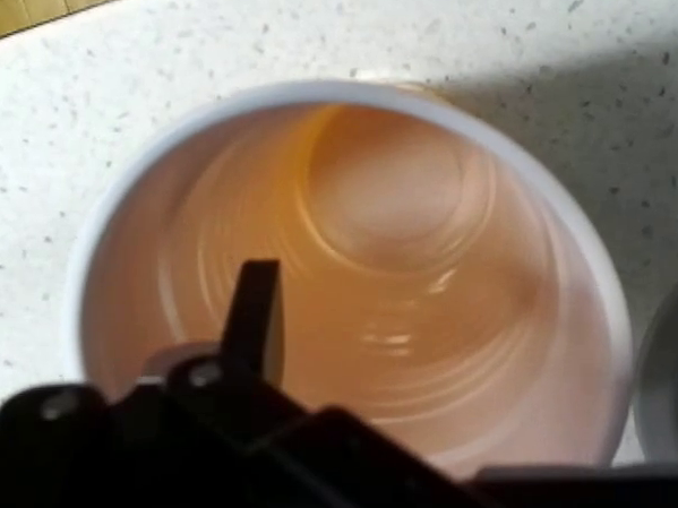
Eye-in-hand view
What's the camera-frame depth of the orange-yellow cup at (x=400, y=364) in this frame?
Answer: The range from the camera to the orange-yellow cup at (x=400, y=364) is 222 millimeters.
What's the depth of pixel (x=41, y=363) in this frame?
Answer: The range from the camera to pixel (x=41, y=363) is 283 millimeters.
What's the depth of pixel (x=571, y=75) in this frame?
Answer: The range from the camera to pixel (x=571, y=75) is 228 millimeters.
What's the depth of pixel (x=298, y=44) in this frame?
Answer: The range from the camera to pixel (x=298, y=44) is 234 millimeters.
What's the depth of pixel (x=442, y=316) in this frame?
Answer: The range from the camera to pixel (x=442, y=316) is 232 millimeters.
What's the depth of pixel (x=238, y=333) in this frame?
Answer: The range from the camera to pixel (x=238, y=333) is 131 millimeters.
